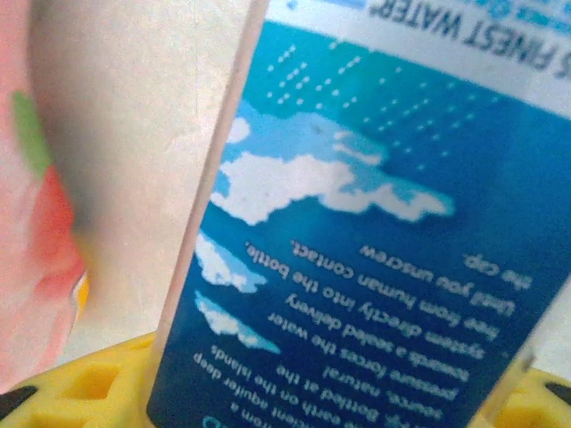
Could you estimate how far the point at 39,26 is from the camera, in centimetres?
12.5 centimetres
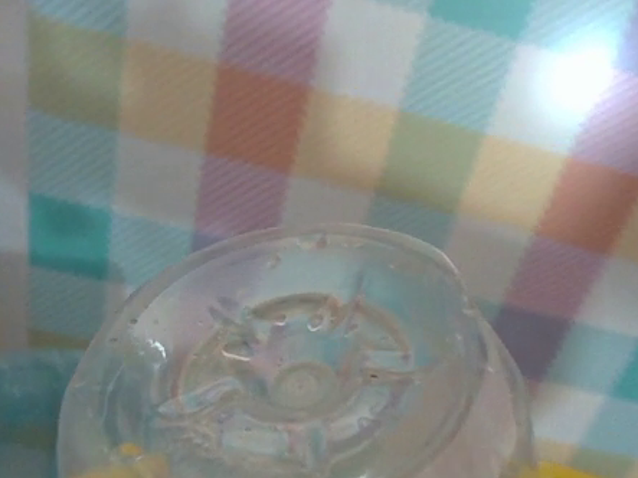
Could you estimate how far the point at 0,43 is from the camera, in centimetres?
54.3 centimetres
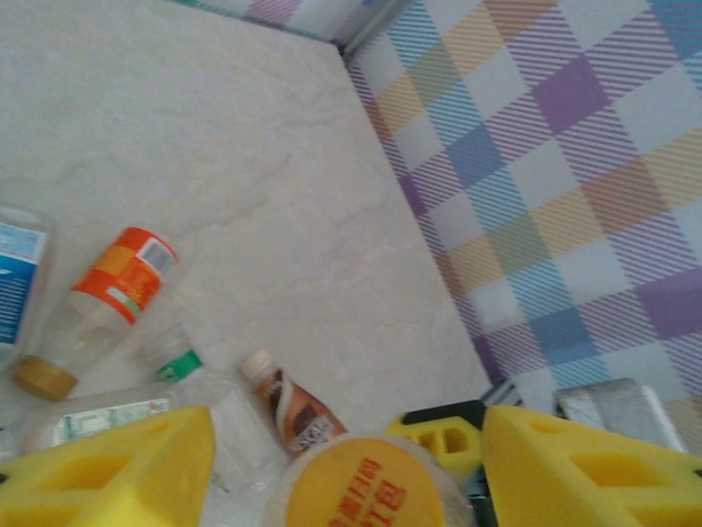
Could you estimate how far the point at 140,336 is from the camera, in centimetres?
40.4 centimetres
